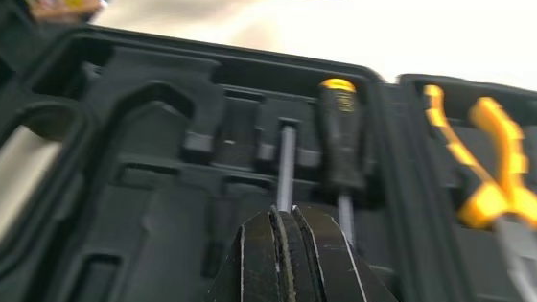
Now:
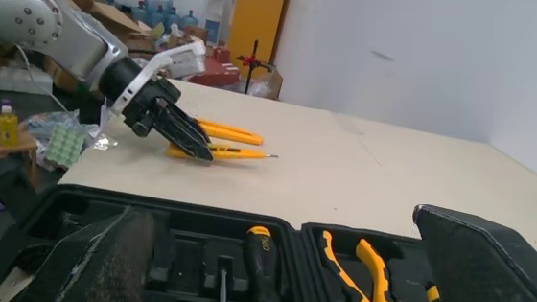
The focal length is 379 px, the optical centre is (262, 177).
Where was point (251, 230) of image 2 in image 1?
[325, 84]
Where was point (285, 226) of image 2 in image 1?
[373, 79]
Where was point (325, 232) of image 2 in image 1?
[432, 87]
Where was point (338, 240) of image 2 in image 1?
[447, 98]
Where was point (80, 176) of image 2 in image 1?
[108, 18]
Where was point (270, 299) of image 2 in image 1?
[350, 179]
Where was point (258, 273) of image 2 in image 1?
[333, 143]
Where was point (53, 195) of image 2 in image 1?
[66, 40]
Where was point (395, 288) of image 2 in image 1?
[536, 168]
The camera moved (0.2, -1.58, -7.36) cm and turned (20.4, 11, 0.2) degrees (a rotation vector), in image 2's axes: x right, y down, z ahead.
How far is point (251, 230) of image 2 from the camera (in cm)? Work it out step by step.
Match in image 1: (325, 84)
Lens distortion: small
With the camera's turn undone = (325, 84) rotated by (-20.4, -11, -0.2) degrees = (250, 222)
Disparity in y = 222 − 230 = -8 px, too small to triangulate
Depth by eye ≈ 29.6 cm
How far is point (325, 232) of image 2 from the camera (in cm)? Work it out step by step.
Match in image 1: (432, 87)
Lens distortion: small
With the camera's turn undone = (432, 87) rotated by (-20.4, -11, -0.2) degrees = (348, 225)
Disparity in x = 348 − 325 = 23 px
Pixels from centre = 348 − 262 = 86 px
Depth = (focal length × move right − pixels from centre × move ahead) / disparity = (379 × 0.2 − 86 × (-7.36)) / 23 = (75.8 − (-632.96)) / 23 = 708.76 / 23 = 30.8 cm
